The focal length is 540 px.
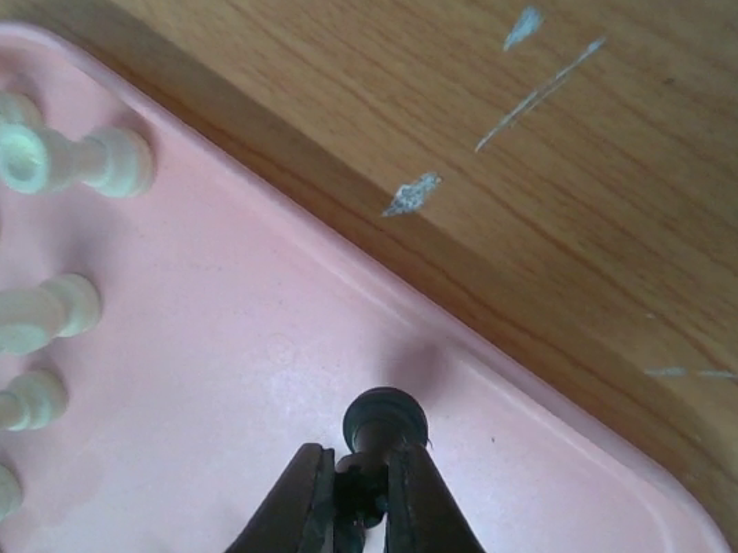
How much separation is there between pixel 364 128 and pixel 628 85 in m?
0.052

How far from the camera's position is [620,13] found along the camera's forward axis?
0.098 metres

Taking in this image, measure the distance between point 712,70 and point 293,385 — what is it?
0.351 ft

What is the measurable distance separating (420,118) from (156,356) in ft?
0.298

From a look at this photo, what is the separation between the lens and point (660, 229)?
10.3 cm

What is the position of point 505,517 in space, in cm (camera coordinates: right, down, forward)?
(3.1, 5.5, 12.1)

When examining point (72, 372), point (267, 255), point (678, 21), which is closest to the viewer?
point (678, 21)

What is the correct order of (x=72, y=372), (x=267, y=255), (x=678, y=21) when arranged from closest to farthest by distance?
(x=678, y=21), (x=267, y=255), (x=72, y=372)

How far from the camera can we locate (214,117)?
0.412 ft

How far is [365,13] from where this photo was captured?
0.364ft

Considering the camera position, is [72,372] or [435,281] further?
[72,372]

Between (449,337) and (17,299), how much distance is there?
0.100 meters

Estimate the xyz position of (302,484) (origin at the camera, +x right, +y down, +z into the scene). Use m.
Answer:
(-0.009, 0.029, 0.074)

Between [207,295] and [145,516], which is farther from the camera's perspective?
[145,516]

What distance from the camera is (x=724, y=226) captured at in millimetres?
100

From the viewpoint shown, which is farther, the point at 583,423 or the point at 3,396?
the point at 3,396

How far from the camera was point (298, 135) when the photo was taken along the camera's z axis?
12.0 centimetres

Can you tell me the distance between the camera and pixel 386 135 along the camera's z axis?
11.5cm

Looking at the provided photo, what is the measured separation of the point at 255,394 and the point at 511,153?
83 millimetres

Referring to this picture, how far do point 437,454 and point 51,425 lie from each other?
116 mm

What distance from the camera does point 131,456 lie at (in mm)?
151

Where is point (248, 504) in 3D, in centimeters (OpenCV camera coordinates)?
(-3.2, 6.1, 14.2)

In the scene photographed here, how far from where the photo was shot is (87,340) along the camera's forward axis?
0.482ft
